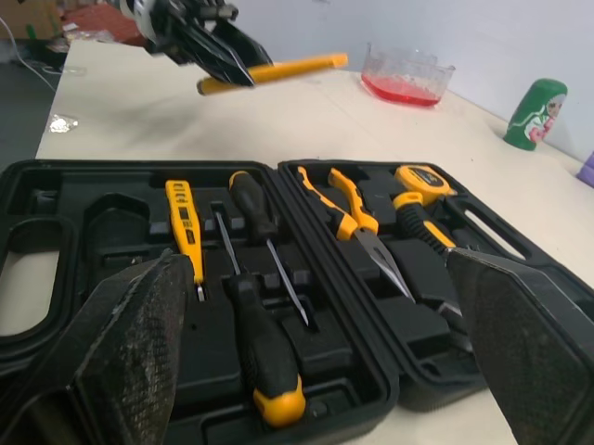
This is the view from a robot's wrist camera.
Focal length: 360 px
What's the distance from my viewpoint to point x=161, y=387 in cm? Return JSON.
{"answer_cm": 7.3}
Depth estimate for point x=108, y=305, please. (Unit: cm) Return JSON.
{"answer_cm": 6.4}
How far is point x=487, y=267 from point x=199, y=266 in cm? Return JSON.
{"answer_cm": 17.4}
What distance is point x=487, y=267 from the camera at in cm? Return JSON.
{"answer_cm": 7.8}
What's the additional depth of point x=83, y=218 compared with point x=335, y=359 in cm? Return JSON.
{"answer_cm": 4.4}
